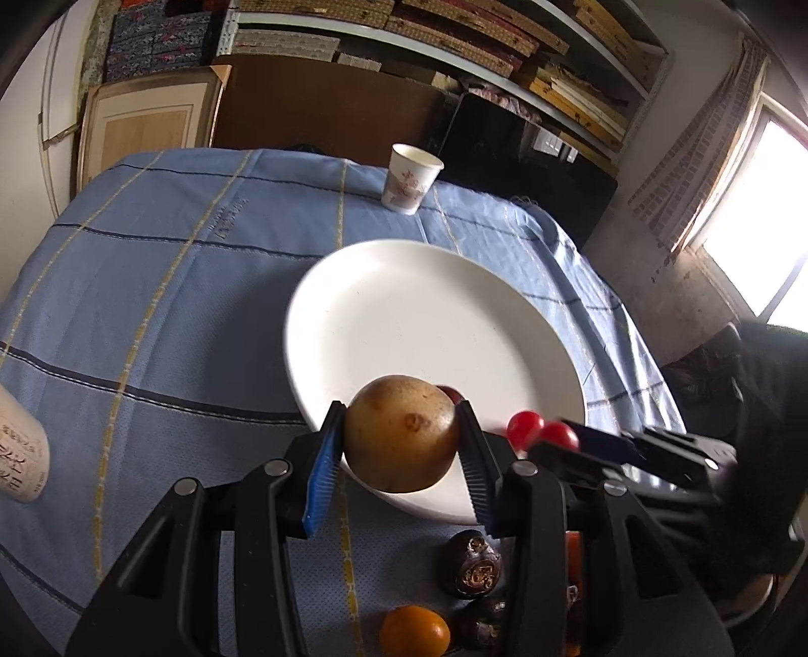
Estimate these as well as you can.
**The camera defines the axes x forward, y right, z up. What's the position of the paper cup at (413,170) relative to it in cm?**
[36.0, 1.8, 20.9]

